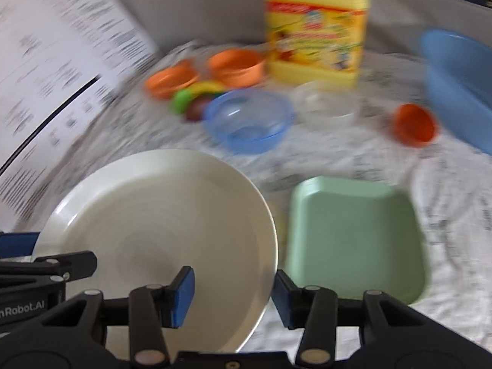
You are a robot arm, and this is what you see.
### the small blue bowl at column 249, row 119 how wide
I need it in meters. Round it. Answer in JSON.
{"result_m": 0.11}

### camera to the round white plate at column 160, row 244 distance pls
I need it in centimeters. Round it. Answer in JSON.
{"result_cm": 18}

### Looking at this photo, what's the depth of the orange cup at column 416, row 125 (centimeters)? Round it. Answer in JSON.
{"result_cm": 33}

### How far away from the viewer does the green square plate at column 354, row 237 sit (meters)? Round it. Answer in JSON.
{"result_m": 0.27}

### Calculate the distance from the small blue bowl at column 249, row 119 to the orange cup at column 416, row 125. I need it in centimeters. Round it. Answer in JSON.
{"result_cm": 24}

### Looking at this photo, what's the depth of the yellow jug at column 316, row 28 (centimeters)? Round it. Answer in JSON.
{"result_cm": 33}

